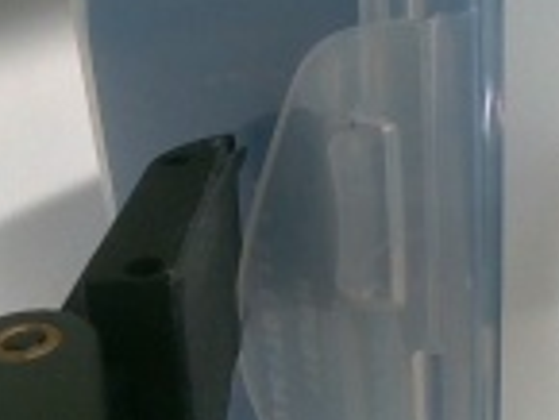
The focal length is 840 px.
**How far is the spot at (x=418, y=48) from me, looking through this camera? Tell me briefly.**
Along the camera's viewing axis, the spot at (x=418, y=48) is 0.087 m out.

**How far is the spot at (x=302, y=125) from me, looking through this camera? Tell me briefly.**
Along the camera's viewing axis, the spot at (x=302, y=125) is 0.100 m out.

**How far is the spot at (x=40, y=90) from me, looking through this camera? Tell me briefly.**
Along the camera's viewing axis, the spot at (x=40, y=90) is 0.197 m out.

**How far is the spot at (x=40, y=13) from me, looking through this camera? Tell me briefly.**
Along the camera's viewing axis, the spot at (x=40, y=13) is 0.207 m out.

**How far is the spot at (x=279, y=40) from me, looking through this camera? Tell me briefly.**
Along the camera's viewing axis, the spot at (x=279, y=40) is 0.103 m out.

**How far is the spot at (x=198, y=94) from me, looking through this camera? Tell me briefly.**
Along the camera's viewing axis, the spot at (x=198, y=94) is 0.118 m out.

